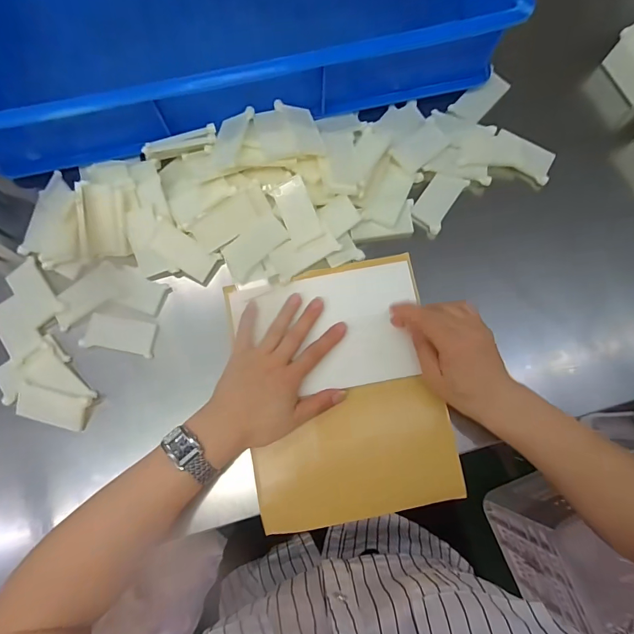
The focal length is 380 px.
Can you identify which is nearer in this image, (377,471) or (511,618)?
(511,618)

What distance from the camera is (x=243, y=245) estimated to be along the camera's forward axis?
1.395 feet

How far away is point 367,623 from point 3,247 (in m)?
0.503

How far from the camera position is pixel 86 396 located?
0.383m

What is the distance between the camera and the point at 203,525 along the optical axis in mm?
355

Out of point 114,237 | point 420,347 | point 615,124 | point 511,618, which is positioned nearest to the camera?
point 511,618

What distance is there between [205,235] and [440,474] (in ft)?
1.153

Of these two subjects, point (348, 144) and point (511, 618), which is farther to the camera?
point (348, 144)

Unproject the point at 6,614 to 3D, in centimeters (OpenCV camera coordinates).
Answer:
(-22.8, 21.9, 25.4)

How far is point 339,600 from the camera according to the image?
0.909 ft

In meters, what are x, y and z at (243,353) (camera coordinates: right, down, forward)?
(-0.076, 0.039, 0.390)

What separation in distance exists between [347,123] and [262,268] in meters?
0.191

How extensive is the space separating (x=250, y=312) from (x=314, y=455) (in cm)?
16.5

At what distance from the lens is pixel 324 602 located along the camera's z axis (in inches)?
10.77

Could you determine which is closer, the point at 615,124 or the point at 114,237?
the point at 114,237

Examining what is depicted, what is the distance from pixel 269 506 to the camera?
36.4cm

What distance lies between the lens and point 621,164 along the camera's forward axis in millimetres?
515

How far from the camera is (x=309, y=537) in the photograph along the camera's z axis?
438 mm

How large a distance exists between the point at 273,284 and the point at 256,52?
320mm

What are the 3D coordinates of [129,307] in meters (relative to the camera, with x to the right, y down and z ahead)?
(-0.204, -0.007, 0.419)

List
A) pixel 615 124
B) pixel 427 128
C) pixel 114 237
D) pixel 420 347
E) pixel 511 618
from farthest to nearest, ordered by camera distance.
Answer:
pixel 615 124 → pixel 427 128 → pixel 114 237 → pixel 420 347 → pixel 511 618

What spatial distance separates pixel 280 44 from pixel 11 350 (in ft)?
1.598

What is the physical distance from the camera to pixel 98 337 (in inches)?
16.06
